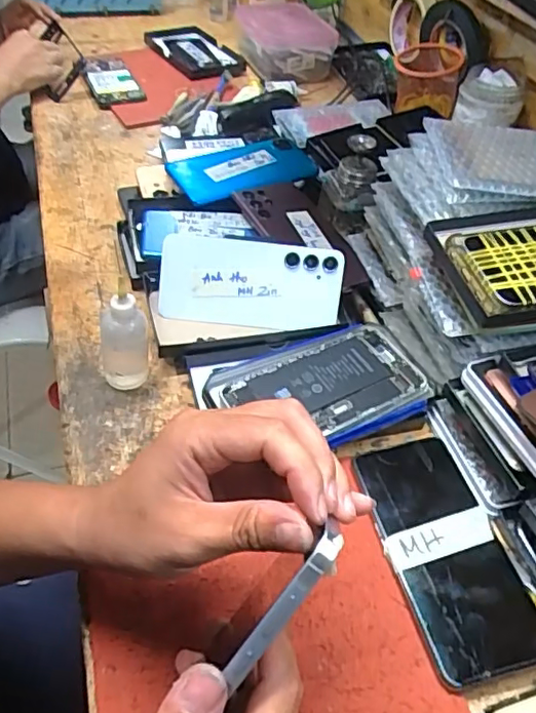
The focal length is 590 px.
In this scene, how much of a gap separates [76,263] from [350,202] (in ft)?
0.917

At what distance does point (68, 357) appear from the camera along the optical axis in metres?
0.501

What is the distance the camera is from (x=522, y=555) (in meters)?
0.424

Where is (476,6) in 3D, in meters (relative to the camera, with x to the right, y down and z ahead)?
(0.257, -0.431, 0.720)

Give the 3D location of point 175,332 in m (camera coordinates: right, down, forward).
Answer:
(-0.084, -0.022, 0.532)

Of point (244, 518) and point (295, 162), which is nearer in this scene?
point (244, 518)

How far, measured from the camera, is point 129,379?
0.484 m

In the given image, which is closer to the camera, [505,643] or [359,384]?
[505,643]

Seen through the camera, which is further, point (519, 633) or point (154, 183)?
point (154, 183)

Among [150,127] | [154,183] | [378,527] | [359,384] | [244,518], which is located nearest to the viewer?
[244,518]

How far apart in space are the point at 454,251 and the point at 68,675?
1.558 feet

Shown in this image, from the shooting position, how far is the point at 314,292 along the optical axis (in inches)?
20.72

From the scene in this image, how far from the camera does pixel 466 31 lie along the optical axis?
750mm

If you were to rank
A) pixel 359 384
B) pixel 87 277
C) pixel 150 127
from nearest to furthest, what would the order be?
1. pixel 359 384
2. pixel 87 277
3. pixel 150 127

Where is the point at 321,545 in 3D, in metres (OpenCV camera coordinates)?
(0.022, 0.079, 0.254)

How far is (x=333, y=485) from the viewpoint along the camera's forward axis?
0.285 m

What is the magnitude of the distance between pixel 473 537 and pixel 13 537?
0.954 ft

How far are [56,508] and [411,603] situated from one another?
0.228 metres

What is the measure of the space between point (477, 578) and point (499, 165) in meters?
0.304

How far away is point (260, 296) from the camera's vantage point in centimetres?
52.2

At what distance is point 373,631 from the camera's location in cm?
37.7

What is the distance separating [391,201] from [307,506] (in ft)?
1.104

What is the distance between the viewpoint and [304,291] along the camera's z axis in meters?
0.525
